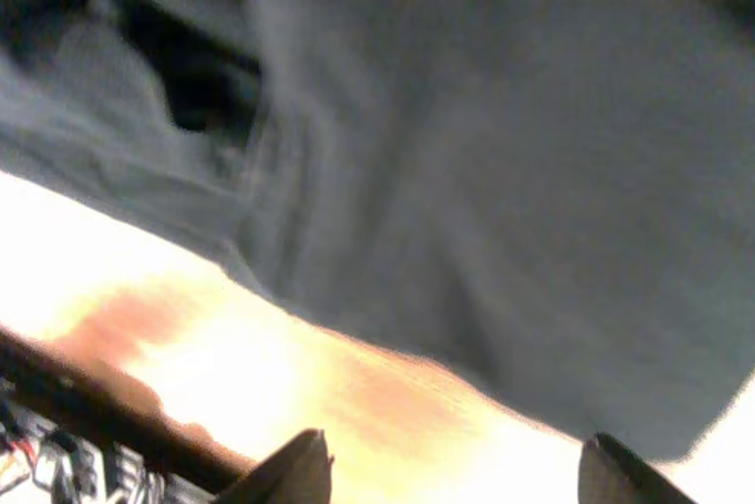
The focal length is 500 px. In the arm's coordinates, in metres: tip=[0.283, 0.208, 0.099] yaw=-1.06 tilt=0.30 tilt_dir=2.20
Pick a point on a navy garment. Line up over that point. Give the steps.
Navy garment: at (552, 190)
Spot straight below the gripper: (534, 259)
Offset right in the picture ≈ 0.004 m
Offset up in the picture ≈ 0.025 m
Picture right, in the arm's axes = (cos(yaw), sin(yaw)) = (cos(-1.06), sin(-1.06)) = (0.489, -0.872)
Picture up, in the arm's axes = (-sin(yaw), cos(yaw)) = (0.872, 0.489)
Move = offset right × picture right + offset up × picture up = 0.004 × (0.489, -0.872) + 0.025 × (0.872, 0.489) = (0.024, 0.009) m
New position = tip + move = (0.283, 0.208) + (0.024, 0.009) = (0.307, 0.217) m
Distance to move = √(0.024² + 0.009²) = 0.026 m
Already lined up (within 0.02 m)? 0.026 ≥ 0.02, so no
